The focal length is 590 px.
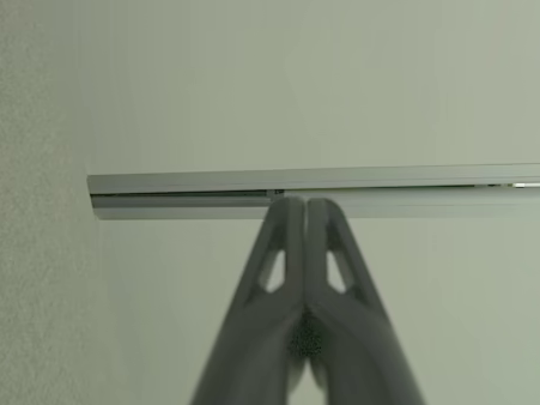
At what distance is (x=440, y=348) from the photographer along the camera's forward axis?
2.874 ft

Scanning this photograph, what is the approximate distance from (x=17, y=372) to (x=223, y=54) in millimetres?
452

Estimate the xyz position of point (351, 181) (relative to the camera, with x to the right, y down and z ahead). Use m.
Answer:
(0.107, -0.030, 0.750)

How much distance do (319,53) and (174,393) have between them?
0.576m

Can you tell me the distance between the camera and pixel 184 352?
905mm

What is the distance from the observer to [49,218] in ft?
1.205

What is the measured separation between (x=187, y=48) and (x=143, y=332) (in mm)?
437

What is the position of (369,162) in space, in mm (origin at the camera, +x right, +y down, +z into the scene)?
(128, -54, 734)

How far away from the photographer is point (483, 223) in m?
0.770

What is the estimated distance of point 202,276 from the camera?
32.89 inches

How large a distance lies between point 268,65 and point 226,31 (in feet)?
0.199

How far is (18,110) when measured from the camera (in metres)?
0.330

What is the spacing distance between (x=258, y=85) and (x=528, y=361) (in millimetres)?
588

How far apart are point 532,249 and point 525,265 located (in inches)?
1.03

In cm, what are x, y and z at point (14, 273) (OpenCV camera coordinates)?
(-13.1, 3.6, 31.7)

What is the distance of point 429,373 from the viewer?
89.0 centimetres

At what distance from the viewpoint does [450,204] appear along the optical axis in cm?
75.7

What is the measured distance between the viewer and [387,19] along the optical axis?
0.641 metres
